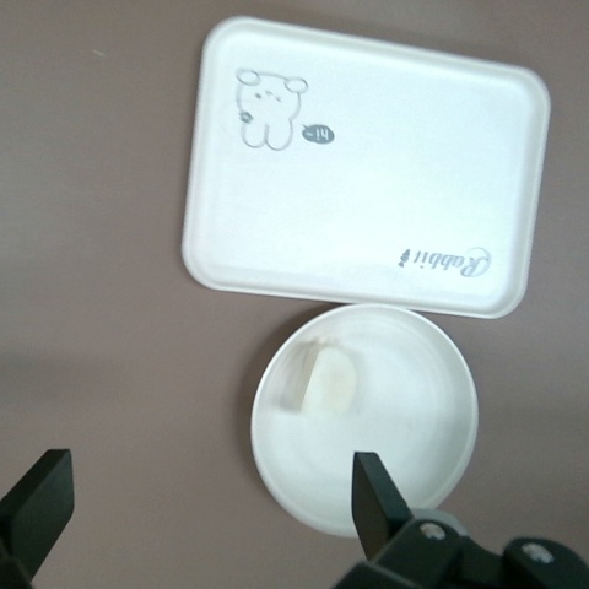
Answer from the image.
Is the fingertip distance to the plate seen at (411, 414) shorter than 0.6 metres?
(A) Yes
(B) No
A
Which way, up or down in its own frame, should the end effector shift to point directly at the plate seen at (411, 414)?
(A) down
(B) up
A
